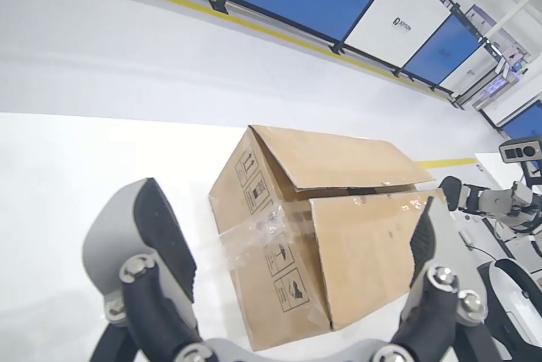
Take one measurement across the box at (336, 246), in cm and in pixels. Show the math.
Real size ≈ 23.1 cm
Edge pixels: (304, 131), (357, 319)
Size in the image = sqrt((357 - 304)^2 + (319 - 131)^2) = 195 px
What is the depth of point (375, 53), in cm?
345.4
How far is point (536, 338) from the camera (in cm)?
139.0
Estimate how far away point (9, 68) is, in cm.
100.7
